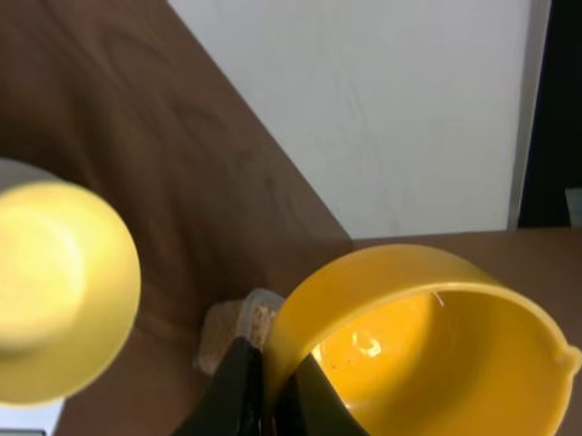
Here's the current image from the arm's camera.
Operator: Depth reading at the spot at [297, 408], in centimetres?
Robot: approximately 6.1 centimeters
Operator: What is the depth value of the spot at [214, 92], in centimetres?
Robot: approximately 50.8 centimeters
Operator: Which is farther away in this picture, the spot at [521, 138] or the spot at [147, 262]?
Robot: the spot at [521, 138]
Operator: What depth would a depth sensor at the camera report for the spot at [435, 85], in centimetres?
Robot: approximately 51.9 centimeters
